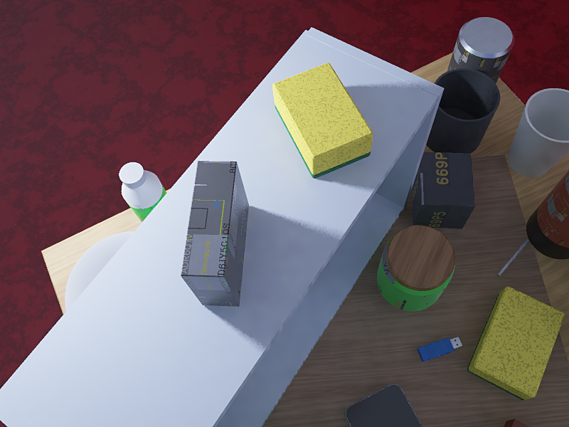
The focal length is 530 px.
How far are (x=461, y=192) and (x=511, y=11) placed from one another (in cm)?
149.2

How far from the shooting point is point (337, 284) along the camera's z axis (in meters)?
0.688

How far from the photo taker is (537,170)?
72.5 centimetres

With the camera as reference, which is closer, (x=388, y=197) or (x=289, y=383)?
(x=289, y=383)

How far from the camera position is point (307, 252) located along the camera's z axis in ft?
1.476

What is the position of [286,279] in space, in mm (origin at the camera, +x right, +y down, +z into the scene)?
(1, 55, 441)

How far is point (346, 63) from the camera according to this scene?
0.534 meters

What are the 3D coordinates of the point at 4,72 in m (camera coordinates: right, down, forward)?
(-1.001, -0.505, 1.896)

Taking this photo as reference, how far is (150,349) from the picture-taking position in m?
0.423

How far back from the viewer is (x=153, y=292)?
0.443 m

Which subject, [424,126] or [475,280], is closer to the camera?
[424,126]

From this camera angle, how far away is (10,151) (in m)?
1.746

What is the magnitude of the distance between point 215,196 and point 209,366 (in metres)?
0.135

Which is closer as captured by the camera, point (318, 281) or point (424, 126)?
point (424, 126)

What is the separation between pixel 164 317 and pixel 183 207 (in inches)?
3.95

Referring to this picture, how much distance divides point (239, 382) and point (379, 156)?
0.761ft

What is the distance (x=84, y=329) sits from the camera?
1.422 ft
